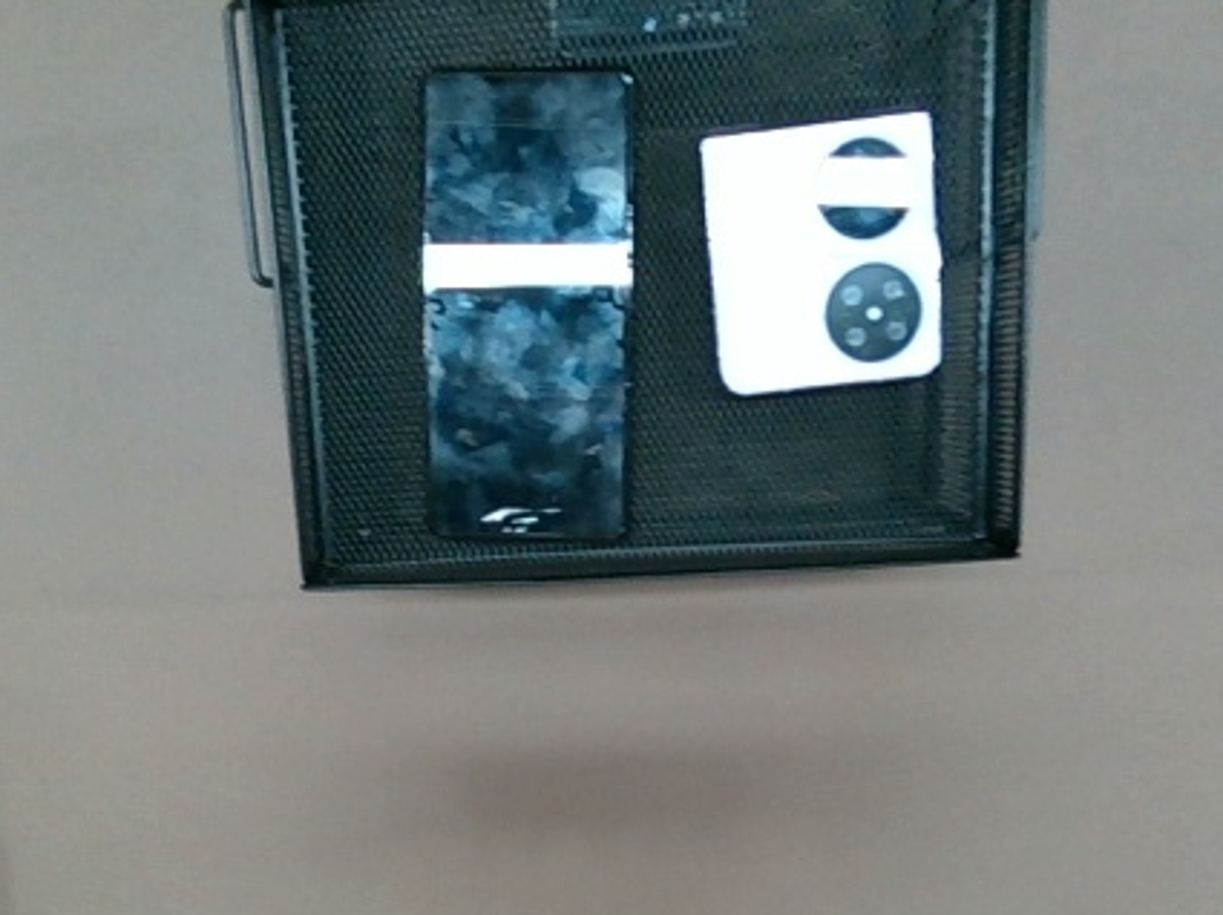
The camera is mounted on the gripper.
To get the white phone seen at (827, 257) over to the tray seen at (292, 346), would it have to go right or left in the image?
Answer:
Left
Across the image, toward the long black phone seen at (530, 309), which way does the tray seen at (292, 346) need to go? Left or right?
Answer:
Right
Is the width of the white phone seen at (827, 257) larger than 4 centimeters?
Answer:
Yes
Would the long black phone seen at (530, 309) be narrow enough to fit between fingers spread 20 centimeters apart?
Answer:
Yes
